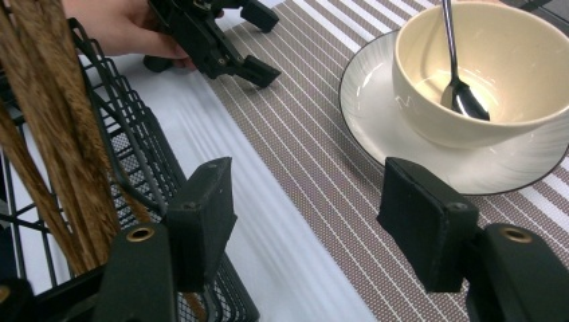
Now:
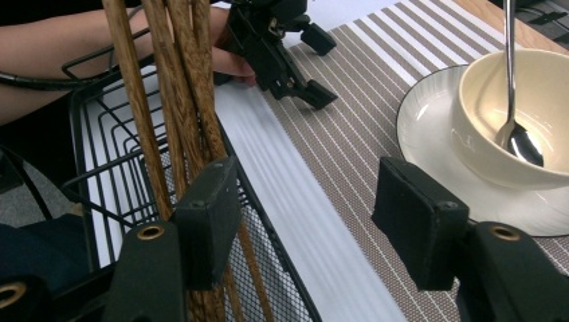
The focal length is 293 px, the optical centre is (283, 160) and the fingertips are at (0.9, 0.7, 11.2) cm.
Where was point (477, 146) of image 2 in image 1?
[424, 111]
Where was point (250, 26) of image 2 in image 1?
[171, 1]
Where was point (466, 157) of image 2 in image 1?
[414, 123]
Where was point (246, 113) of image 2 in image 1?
[188, 99]
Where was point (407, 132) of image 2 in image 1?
[353, 101]
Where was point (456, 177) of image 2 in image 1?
[407, 145]
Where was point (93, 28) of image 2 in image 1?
out of view
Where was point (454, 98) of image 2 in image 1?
[391, 58]
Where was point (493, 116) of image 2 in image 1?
[438, 76]
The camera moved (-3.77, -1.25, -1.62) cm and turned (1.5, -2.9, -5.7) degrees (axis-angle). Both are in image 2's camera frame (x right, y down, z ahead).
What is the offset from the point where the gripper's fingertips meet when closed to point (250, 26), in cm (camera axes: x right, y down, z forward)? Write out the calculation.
Same point in image 1: (171, 1)
Lens distortion: small
Without the rotation = (171, 1) rotated by (-1.5, 2.9, 5.7) degrees = (204, 4)
Shift in x = 204 - 250 = -46 px
Pixels from centre = 204 - 283 = -79 px
Depth = (focal length * move right - pixels from centre * move ahead) / shift = (293 * (-3.77) - (-79) * (-1.62)) / (-46) = (-1104.61 - 127.98) / (-46) = -1232.59 / (-46) = 26.8 cm
Right of the camera ≈ -3.1 cm
Down from the camera ≈ -12.4 cm
From the fingertips = (right, down, depth) - fingertips = (-3.1, -12.4, 26.8) - (0.9, 0.7, 11.2) = (-4.0, -13.1, 15.6) cm
Is that point where the fingertips would close? no
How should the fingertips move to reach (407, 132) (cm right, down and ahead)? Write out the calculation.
Same point in image 1: (353, 101)
Lens distortion: small
Without the rotation = (353, 101) rotated by (-1.5, 2.9, 5.7) degrees = (374, 116)
Shift in x = 374 - 407 = -33 px
Pixels from centre = 374 - 283 = 91 px
Depth = (focal length * move right - pixels from centre * move ahead) / shift = (293 * (-3.77) - 91 * (-1.62)) / (-33) = (-1104.61 - (-147.42)) / (-33) = -957.19 / (-33) = 29.0 cm
Right of the camera = (x - centre x) * depth / focal length = (407 - 283) * 29.0 / 293 = 12.3 cm
Down from the camera = (y - centre y) * depth / focal length = (132 - 160) * 29.0 / 293 = -2.8 cm
From the fingertips = (right, down, depth) - fingertips = (12.3, -2.8, 29.0) - (0.9, 0.7, 11.2) = (11.4, -3.5, 17.8) cm
Is that point where the fingertips would close? no
